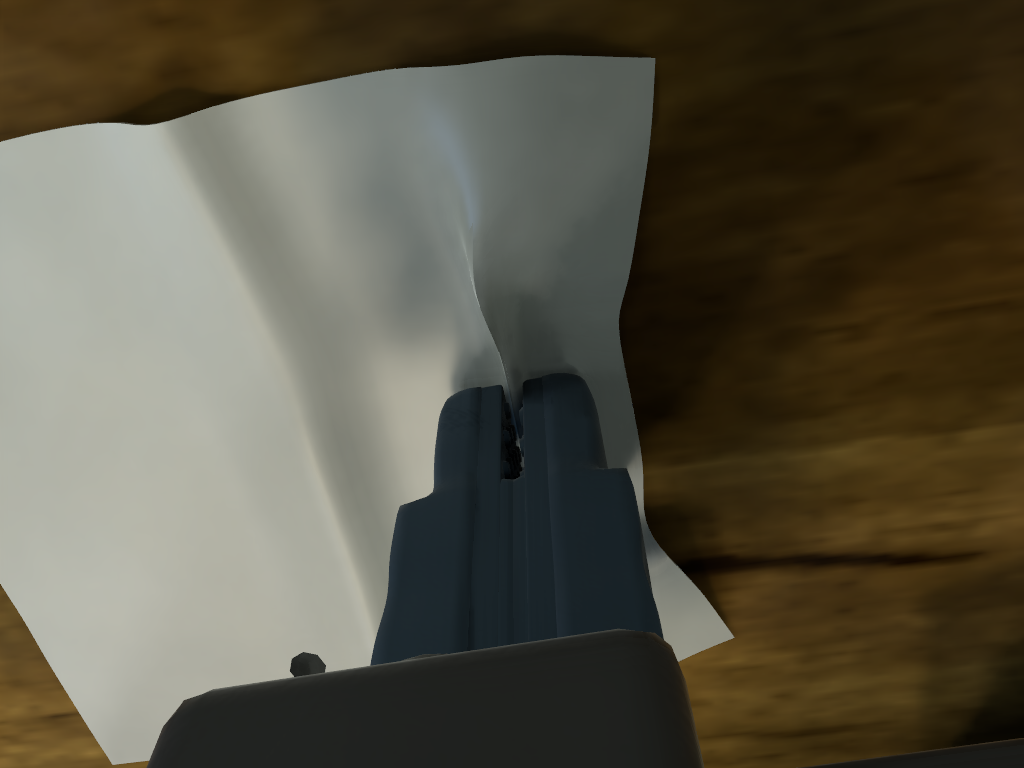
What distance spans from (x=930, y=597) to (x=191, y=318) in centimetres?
14.0

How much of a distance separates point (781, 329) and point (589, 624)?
0.069m

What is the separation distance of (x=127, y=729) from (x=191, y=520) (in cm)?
6.1

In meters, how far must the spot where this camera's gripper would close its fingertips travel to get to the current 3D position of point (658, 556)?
0.029

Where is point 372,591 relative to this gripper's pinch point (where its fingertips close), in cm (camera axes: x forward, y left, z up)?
(1.2, 2.8, -2.6)

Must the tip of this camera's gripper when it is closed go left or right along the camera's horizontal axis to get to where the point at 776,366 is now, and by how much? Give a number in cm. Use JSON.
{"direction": "right", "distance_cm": 4.0}

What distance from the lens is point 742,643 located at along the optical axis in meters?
0.181

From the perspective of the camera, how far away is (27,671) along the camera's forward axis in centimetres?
19.2

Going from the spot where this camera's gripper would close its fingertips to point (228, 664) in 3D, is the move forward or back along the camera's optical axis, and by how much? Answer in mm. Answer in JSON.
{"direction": "forward", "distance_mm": 30}

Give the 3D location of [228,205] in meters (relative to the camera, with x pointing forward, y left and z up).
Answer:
(0.135, 0.041, 0.026)

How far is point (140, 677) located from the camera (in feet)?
0.626

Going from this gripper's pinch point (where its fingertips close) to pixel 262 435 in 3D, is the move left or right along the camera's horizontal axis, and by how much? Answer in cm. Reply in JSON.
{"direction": "left", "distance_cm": 4.4}

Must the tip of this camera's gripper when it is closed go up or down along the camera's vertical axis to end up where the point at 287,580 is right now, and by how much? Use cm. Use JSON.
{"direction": "down", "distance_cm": 2.5}

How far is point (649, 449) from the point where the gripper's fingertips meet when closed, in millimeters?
21

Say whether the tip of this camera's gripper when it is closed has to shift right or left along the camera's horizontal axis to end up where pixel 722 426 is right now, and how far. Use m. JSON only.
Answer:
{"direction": "right", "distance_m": 0.032}

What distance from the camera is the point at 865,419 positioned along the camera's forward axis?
0.155m

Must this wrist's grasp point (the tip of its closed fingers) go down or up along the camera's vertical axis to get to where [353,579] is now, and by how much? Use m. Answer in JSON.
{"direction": "down", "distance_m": 0.024}

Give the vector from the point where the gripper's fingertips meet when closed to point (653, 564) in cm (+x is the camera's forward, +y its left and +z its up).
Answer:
(0.3, -2.1, -2.0)

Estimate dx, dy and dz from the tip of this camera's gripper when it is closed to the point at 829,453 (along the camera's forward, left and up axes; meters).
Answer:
(0.001, -0.051, 0.000)

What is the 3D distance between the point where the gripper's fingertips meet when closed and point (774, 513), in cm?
4.6
